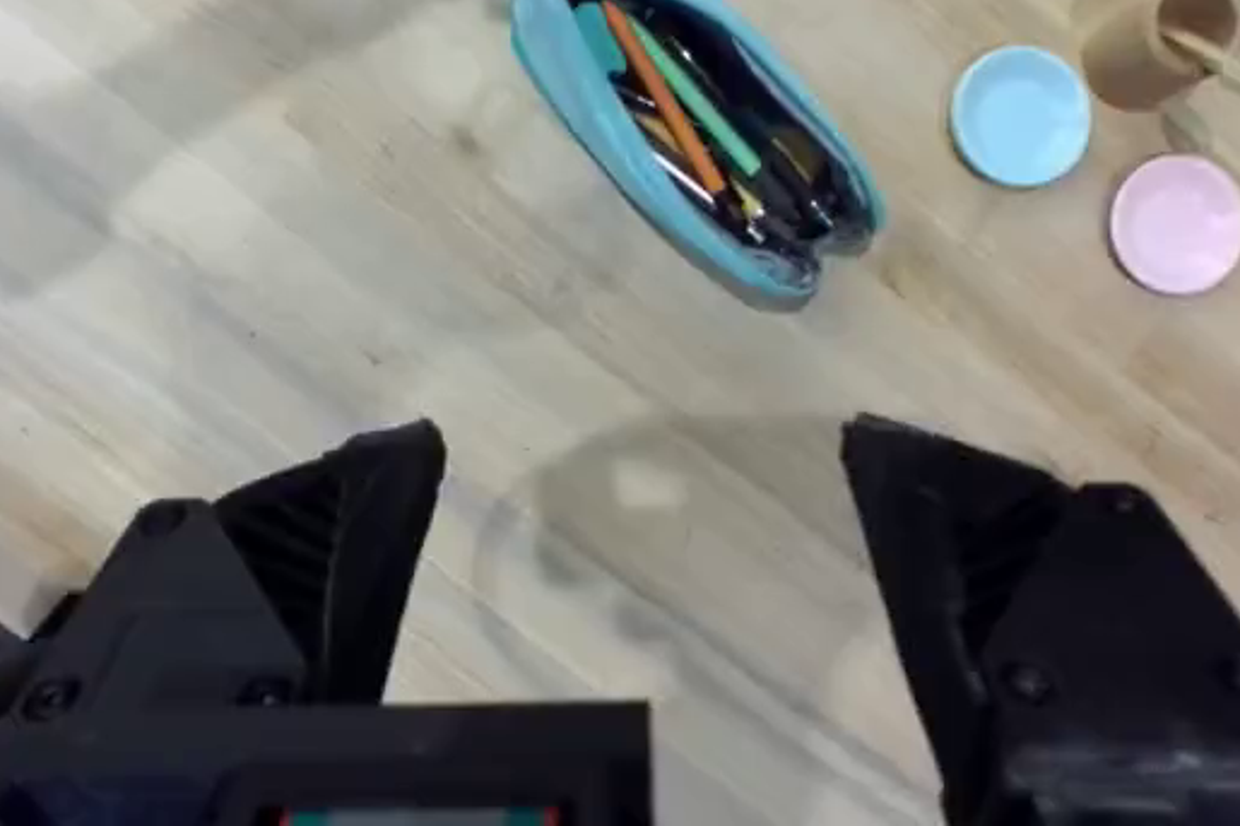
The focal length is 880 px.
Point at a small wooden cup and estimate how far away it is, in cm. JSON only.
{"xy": [1142, 71], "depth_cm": 47.1}
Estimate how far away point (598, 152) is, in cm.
48.0
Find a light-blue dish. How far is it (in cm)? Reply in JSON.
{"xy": [1019, 99], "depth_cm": 50.0}
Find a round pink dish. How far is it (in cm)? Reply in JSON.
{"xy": [1181, 203], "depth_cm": 50.5}
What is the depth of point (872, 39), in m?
0.51
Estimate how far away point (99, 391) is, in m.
0.49
